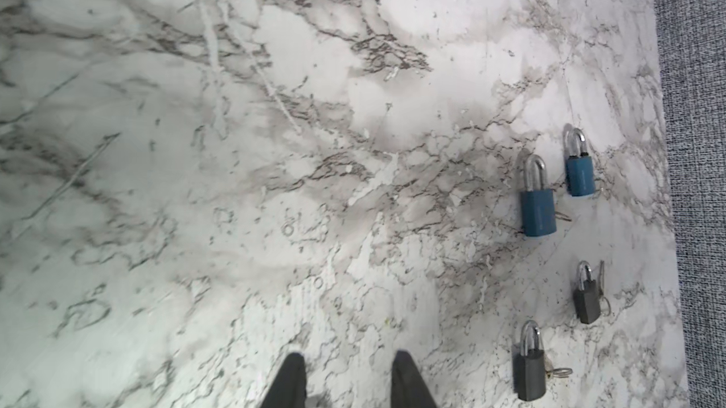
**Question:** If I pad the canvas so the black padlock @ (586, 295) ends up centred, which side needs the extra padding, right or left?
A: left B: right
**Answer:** B

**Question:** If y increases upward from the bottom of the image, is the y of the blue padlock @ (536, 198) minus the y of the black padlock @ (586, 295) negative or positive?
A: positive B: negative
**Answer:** A

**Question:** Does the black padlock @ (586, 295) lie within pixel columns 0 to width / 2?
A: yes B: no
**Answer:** B

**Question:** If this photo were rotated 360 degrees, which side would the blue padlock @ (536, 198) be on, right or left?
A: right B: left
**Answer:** A

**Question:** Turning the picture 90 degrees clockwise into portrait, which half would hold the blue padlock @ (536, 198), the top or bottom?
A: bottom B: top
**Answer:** A

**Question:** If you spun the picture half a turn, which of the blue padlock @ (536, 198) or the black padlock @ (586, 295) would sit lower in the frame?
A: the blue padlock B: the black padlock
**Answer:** A

